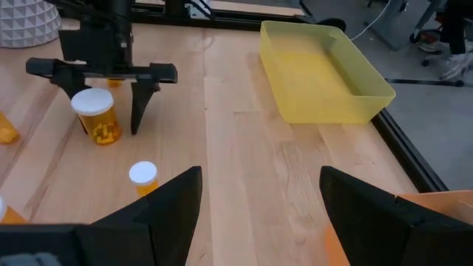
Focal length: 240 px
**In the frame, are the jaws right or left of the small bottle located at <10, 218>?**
right

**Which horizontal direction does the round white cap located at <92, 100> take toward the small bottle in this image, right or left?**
left

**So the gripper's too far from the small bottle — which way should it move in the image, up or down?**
down

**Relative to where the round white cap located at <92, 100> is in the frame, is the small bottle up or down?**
down

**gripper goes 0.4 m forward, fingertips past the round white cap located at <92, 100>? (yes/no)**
Yes

